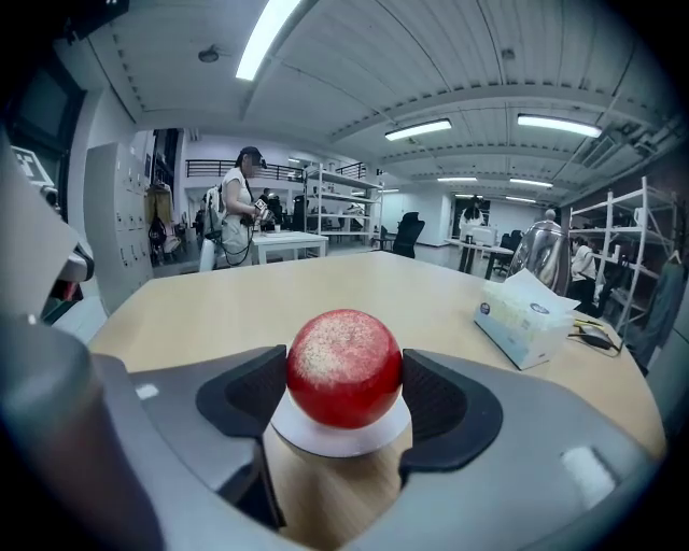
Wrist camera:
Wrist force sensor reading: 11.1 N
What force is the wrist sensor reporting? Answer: 11.1 N
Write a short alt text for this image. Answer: Gripper jaws on either side of a round red object at a table in a busy workspace.
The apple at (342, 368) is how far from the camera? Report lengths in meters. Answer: 0.07 meters.
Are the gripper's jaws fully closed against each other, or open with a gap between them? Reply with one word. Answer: Open
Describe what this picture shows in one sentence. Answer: A wide-angle view from a gripper shows a round red object between its jaws over a wooden table, with a tissue box to the right and people, shelves and desks in a large room behind.
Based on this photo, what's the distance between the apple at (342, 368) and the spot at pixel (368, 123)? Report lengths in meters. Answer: 3.51 meters.
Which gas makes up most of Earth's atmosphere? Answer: Nitrogen
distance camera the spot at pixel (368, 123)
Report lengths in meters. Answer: 2.30 meters.
